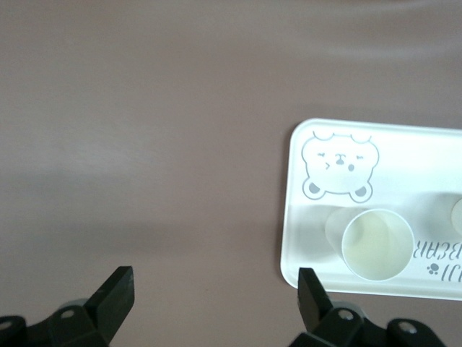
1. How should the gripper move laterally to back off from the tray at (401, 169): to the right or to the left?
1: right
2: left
2
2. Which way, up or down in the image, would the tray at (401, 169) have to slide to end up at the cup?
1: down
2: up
1
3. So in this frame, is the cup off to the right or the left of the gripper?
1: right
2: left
1
